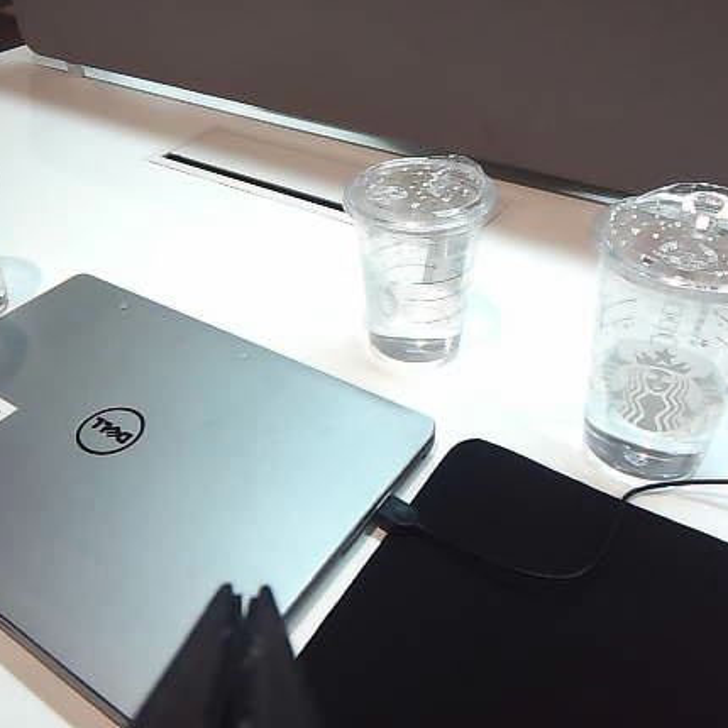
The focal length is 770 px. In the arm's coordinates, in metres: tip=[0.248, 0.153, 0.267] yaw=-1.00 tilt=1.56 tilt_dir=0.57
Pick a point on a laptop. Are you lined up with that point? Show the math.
Laptop: at (126, 476)
Spot straight below the gripper: below the picture
Gap right in the picture ≈ -0.109 m
Gap up in the picture ≈ 0.256 m
Picture right, in the arm's axes = (cos(yaw), sin(yaw)) = (cos(-1.00), sin(-1.00)) = (0.540, -0.841)
Picture up, in the arm's axes = (-sin(yaw), cos(yaw)) = (0.841, 0.540)
Move = gap right * picture right + gap up * picture up = -0.109 * (0.540, -0.841) + 0.256 * (0.841, 0.540) = (0.156, 0.230) m
Goal = tip + move = (0.248, 0.153) + (0.156, 0.230) = (0.404, 0.383) m
Distance to move = sqrt(0.156^2 + 0.230^2) = 0.278 m
Lined up (within 0.02 m)? 0.278 >= 0.02, so no
